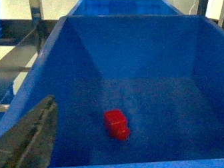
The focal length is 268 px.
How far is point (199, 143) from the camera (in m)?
0.485
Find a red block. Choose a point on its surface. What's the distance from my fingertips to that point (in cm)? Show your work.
Where the fingertips would meet: at (147, 105), depth ≈ 10.1 cm
Red block: at (116, 124), depth ≈ 47.7 cm
Forward = object depth − fingertip depth = 47.7 − 10.1 = 37.6 cm
Right of the fingertips ≈ -2.1 cm
Down from the fingertips ≈ 11.9 cm
Distance = √(forward² + right² + down²) = √(37.6² + (-2.1)² + 11.9²) = 39.5 cm
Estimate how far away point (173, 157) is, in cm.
45.5
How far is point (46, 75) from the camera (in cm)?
39.5
